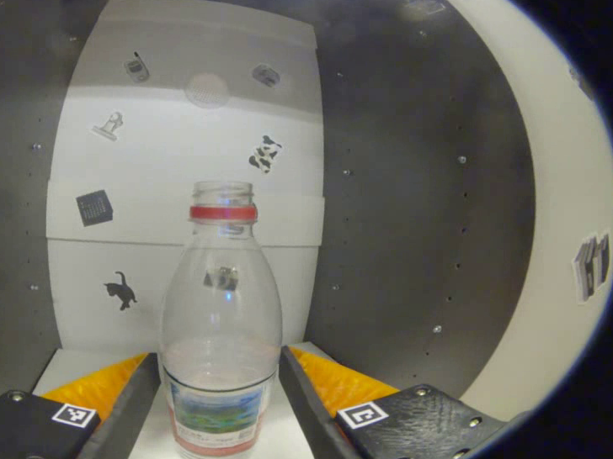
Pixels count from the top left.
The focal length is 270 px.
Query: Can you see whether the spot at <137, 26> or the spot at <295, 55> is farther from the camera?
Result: The spot at <295, 55>
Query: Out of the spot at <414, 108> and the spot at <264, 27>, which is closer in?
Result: The spot at <414, 108>
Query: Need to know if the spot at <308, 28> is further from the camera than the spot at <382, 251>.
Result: Yes
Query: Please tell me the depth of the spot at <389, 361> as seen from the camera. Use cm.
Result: 27 centimetres
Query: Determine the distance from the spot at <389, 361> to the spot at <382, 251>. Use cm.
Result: 15 centimetres
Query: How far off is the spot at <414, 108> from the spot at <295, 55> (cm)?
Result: 25 centimetres
